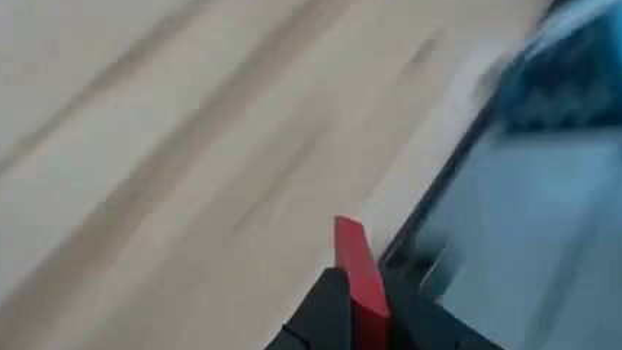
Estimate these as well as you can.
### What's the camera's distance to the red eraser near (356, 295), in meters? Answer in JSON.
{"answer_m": 0.089}

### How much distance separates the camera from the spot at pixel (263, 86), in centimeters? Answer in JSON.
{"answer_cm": 32.0}

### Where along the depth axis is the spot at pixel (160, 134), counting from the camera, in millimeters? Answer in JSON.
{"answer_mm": 278}

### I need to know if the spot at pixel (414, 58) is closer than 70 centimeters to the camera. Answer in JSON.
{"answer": true}

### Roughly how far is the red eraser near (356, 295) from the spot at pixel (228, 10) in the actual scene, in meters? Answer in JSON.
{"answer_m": 0.257}

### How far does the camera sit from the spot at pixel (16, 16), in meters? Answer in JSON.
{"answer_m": 0.236}

